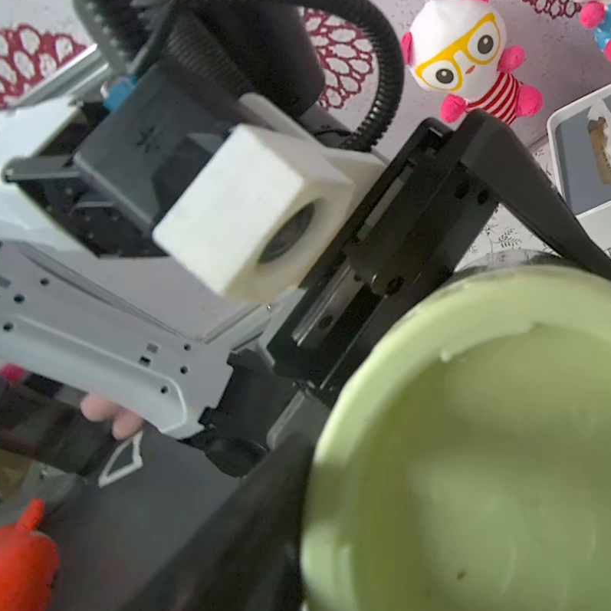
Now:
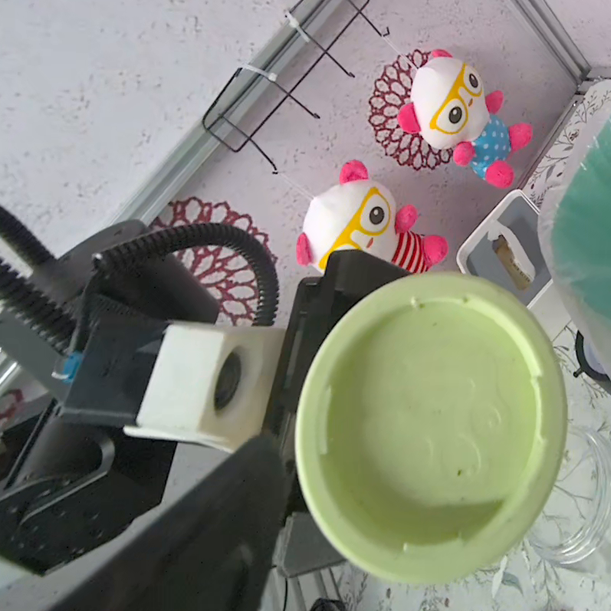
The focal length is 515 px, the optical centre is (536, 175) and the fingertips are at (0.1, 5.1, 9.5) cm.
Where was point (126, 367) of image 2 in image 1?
[167, 151]
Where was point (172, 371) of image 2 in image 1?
[222, 193]
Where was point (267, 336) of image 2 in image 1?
[361, 176]
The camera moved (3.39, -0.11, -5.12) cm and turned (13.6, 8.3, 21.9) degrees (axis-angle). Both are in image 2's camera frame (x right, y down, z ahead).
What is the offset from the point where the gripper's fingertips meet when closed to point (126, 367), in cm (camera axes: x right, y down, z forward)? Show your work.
Match in image 1: (167, 151)
Lens distortion: small, but non-square pixels can throw off triangulation
Depth by eye ≈ 16.7 cm
Right of the camera ≈ -13.3 cm
Down from the camera ≈ 5.8 cm
Offset = (right, down, depth) - fingertips = (-13.3, 5.8, 16.7) - (0.1, 5.1, 9.5) = (-13.4, 0.7, 7.2) cm
Would closing now pinch that exact spot? no
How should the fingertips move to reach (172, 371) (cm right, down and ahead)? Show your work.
Match in image 1: (222, 193)
Lens distortion: small, but non-square pixels can throw off triangulation
Depth by eye ≈ 16.5 cm
Right of the camera ≈ -11.7 cm
Down from the camera ≈ 5.9 cm
Offset = (right, down, depth) - fingertips = (-11.7, 5.9, 16.5) - (0.1, 5.1, 9.5) = (-11.8, 0.8, 7.0) cm
Would closing now pinch that exact spot? no
